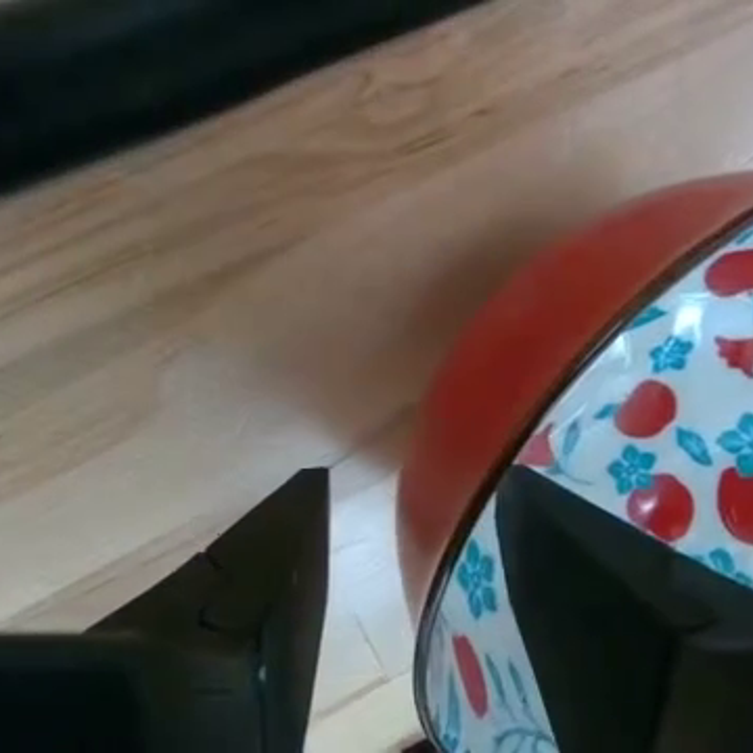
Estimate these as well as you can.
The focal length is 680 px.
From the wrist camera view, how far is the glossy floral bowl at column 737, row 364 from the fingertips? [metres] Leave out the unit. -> 0.069
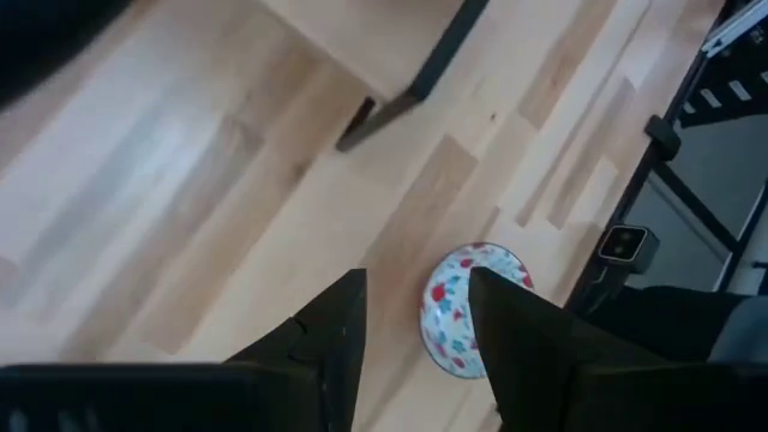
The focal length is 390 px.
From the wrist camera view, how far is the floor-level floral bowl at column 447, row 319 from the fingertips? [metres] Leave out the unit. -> 0.252
